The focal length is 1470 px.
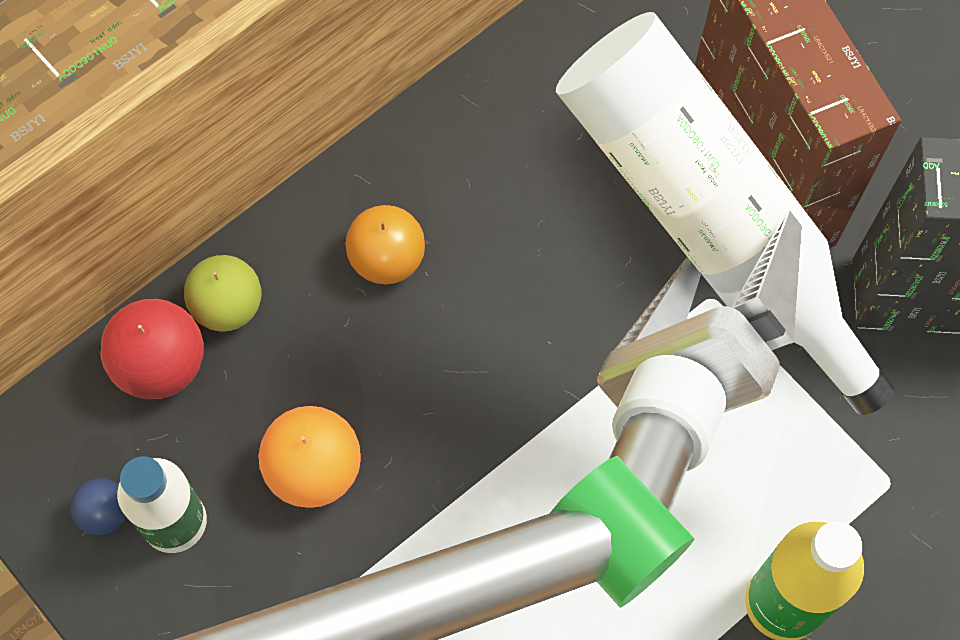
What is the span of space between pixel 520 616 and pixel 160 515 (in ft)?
0.91

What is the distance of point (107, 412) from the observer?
1.16 m

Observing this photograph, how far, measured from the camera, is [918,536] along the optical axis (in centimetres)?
112.6

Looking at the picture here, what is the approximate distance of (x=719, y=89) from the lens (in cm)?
117.0

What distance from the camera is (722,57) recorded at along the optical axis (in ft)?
3.73

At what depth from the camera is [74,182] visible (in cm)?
102.4

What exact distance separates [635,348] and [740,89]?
35.9cm

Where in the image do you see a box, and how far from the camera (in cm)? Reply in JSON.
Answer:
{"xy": [800, 100], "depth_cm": 103.7}

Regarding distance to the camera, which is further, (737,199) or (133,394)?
(133,394)

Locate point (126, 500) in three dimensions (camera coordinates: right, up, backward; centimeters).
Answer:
(-25.0, -12.8, -103.7)

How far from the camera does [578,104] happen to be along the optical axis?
883 mm

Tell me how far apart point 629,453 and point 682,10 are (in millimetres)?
648

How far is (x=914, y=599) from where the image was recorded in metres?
1.11

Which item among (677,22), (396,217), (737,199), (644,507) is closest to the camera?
(644,507)

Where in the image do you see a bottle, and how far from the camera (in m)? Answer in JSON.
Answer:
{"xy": [710, 186], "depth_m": 0.889}

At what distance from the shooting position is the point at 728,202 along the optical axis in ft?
2.93

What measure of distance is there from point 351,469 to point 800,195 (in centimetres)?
39.4

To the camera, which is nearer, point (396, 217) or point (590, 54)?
point (590, 54)

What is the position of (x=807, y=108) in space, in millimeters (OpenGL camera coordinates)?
(231, 149, -1035)
